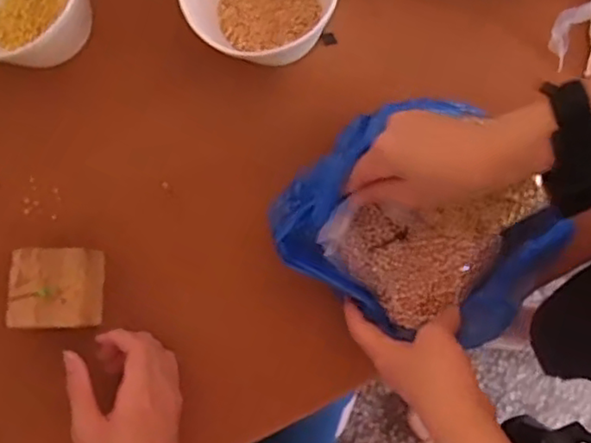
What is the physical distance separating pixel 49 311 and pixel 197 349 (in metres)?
0.115

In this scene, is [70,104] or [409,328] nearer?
[409,328]

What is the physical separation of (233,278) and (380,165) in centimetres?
16.7

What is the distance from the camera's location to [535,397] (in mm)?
1134

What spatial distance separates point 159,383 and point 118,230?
0.136m

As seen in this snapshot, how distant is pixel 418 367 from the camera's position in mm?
432

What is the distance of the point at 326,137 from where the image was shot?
603mm

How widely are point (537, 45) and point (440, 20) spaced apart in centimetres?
9.0

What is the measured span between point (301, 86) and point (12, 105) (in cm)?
25.3

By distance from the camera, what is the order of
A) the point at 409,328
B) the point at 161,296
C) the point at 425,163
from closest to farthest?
the point at 425,163 → the point at 409,328 → the point at 161,296

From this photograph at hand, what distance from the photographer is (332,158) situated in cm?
51.7

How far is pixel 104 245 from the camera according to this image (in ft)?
1.846

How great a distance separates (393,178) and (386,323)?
115 millimetres

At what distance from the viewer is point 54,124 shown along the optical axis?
0.593 m

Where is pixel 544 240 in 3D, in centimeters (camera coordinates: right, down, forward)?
(19.1, 1.5, 49.6)

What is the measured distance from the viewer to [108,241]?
56.3cm

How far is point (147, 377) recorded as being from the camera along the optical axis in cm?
49.2

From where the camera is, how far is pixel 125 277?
1.831ft

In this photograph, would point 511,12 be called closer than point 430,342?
No

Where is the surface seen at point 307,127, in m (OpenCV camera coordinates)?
(0.011, -0.086, 0.598)

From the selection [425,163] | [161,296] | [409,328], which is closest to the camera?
[425,163]

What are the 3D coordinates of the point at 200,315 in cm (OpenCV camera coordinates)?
(-7.5, 7.4, 54.2)
